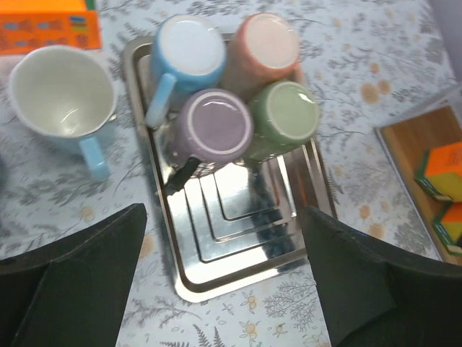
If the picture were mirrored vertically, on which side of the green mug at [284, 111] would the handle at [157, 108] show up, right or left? Left
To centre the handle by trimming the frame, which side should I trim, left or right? Right
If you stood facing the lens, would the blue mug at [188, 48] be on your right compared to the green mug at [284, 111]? Yes
